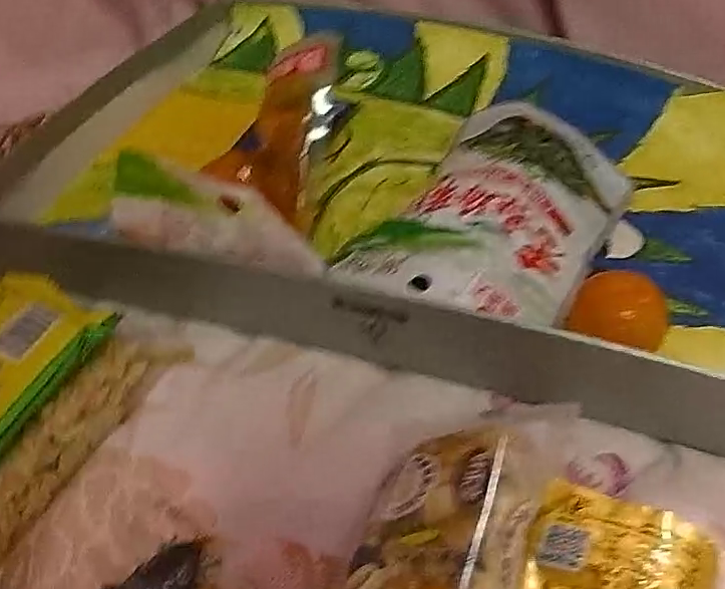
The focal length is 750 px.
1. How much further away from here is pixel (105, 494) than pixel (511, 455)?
28 mm
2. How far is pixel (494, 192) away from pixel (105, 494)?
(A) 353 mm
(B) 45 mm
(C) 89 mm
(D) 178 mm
D
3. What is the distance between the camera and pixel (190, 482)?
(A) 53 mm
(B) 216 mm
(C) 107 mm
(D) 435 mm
B
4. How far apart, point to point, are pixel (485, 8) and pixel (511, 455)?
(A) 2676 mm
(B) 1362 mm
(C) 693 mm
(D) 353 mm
D
